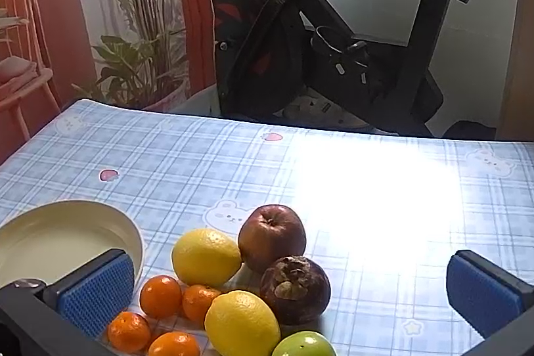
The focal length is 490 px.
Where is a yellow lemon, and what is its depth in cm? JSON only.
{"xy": [205, 255], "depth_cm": 41.8}
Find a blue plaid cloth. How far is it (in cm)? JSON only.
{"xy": [387, 208], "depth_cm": 53.0}
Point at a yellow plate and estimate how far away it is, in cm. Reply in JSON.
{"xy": [48, 240], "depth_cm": 48.7}
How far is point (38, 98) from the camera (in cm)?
102.0
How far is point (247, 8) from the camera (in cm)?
137.2
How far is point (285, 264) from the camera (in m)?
0.39
